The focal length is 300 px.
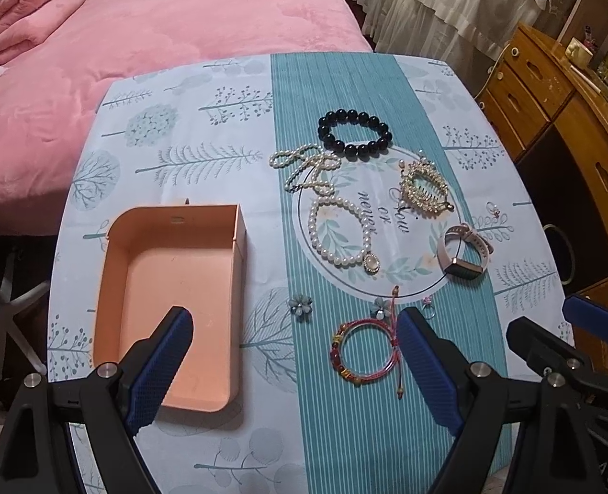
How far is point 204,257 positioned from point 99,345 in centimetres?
13.9

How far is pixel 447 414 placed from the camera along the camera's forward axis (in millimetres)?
71

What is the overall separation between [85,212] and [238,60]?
13.59 inches

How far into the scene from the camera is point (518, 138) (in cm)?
79.3

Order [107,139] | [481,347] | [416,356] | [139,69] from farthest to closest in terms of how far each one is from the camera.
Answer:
[139,69]
[107,139]
[481,347]
[416,356]

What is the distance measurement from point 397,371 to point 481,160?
1.055 feet

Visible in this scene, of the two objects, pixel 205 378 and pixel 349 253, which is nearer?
pixel 205 378

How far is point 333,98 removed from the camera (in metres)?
0.39

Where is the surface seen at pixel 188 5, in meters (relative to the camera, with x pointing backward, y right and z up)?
(-0.788, -0.448, 0.932)

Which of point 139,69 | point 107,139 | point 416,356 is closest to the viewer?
point 416,356

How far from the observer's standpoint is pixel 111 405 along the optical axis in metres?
0.06

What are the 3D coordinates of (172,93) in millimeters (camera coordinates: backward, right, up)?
(-383, -207, 239)

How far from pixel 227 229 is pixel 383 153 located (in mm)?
217

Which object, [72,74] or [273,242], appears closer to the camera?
[273,242]

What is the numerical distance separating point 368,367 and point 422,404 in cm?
7.0

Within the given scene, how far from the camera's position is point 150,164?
0.33 meters

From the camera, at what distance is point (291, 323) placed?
269 mm

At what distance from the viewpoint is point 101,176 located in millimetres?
318

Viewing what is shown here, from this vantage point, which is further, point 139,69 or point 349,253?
point 139,69

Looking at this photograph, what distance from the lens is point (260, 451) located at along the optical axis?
219mm

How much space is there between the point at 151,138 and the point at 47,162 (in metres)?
0.45

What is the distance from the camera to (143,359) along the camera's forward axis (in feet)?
0.27

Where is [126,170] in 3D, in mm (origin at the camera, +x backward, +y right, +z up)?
(-324, -231, 96)
